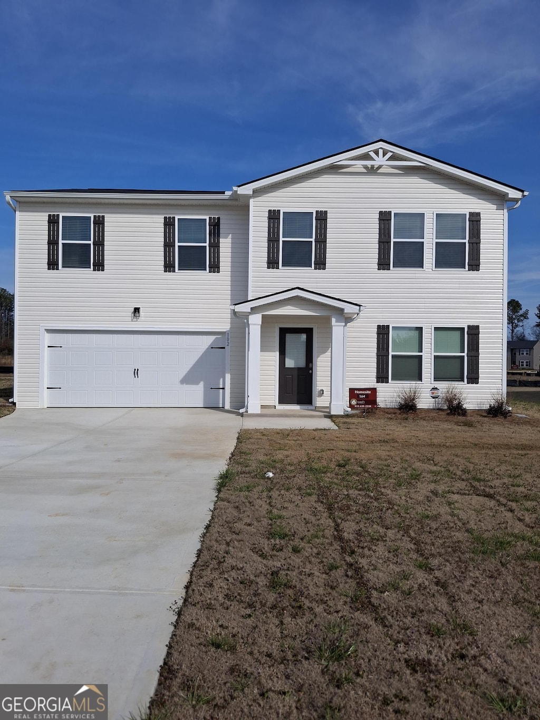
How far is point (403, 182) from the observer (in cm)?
1337

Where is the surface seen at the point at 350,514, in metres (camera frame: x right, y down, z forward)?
(0.81, 1.54, 5.01)

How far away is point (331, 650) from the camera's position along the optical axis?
107 inches

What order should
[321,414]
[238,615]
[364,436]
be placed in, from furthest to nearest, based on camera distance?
1. [321,414]
2. [364,436]
3. [238,615]

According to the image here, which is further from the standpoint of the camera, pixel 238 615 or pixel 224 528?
pixel 224 528

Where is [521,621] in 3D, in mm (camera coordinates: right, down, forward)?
(1529, 1589, 3045)

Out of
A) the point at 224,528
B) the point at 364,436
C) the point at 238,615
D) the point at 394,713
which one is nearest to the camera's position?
the point at 394,713

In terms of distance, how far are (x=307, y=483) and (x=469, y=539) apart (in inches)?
85.8

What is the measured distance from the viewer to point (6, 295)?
61.2 m

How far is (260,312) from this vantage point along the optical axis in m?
12.4

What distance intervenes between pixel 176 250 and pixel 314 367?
491cm

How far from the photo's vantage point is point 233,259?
13.7m

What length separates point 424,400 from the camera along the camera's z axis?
44.1 ft

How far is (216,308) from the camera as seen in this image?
13.7 meters

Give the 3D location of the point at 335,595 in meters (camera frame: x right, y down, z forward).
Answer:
(0.43, 1.57, 3.34)

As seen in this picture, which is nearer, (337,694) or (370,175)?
(337,694)

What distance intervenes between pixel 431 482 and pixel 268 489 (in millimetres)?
2066

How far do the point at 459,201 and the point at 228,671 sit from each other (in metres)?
13.4

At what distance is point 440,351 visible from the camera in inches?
531

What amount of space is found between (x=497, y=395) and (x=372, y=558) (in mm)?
10915

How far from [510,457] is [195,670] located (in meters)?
6.73

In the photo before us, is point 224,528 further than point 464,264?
No

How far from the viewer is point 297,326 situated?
13.4 meters
